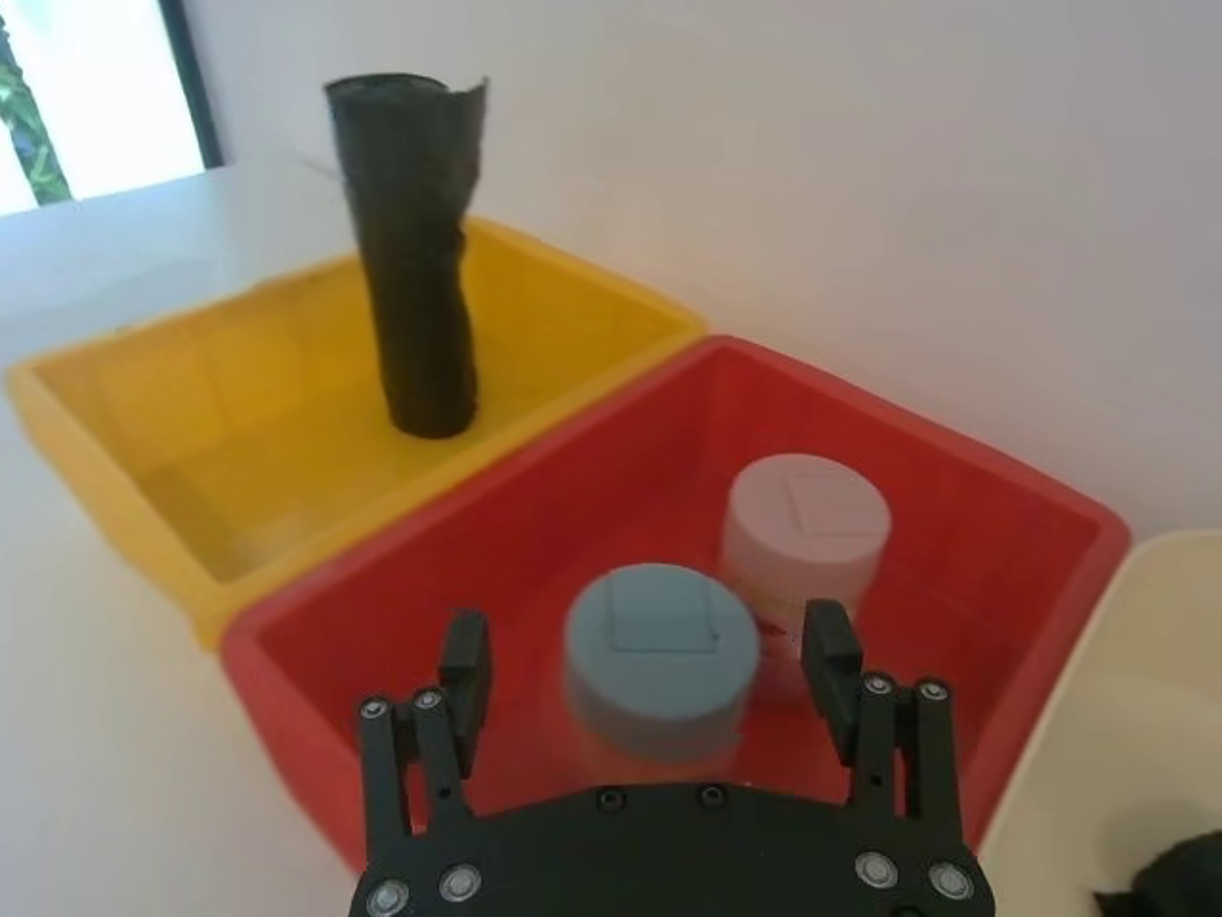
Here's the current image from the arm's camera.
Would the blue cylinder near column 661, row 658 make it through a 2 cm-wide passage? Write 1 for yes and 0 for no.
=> 0
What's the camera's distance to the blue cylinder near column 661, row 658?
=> 18.7 cm
